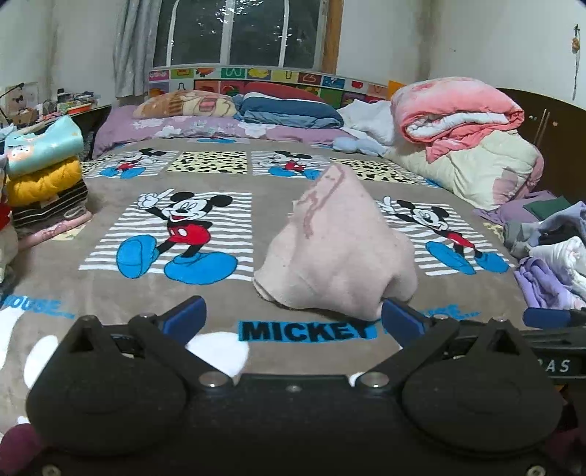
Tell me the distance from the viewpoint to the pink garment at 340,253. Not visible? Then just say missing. 12.5 inches
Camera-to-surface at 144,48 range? 49.5 inches
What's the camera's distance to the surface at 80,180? 17.2 inches
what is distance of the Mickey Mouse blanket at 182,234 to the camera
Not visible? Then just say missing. 18.4 inches
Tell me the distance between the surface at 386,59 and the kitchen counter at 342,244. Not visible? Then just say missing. missing
